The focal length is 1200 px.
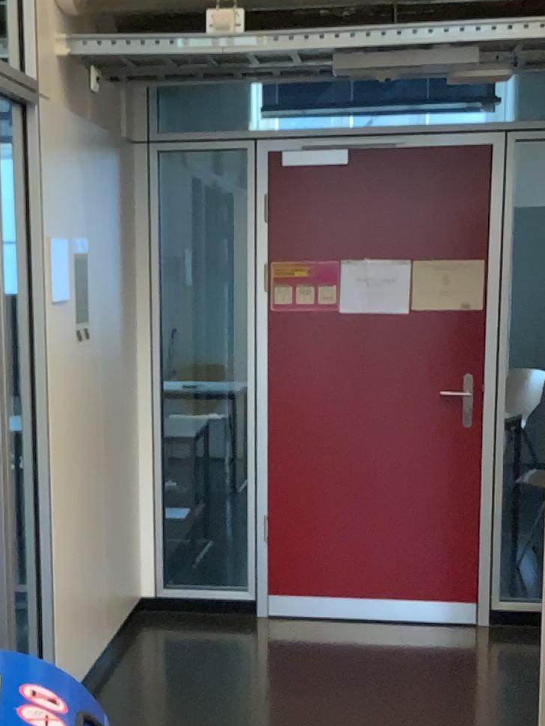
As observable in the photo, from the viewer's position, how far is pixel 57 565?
3.97m

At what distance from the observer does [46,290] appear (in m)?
3.85

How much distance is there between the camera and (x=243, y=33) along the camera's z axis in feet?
13.9

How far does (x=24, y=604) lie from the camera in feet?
12.3

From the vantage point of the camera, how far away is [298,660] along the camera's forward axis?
4905 mm

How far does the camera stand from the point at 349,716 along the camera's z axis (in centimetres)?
425

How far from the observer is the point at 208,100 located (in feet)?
16.5

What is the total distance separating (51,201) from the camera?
3.94 meters

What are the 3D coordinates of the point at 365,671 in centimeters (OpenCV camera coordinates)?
(38, 124, 477)

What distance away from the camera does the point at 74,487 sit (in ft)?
13.7
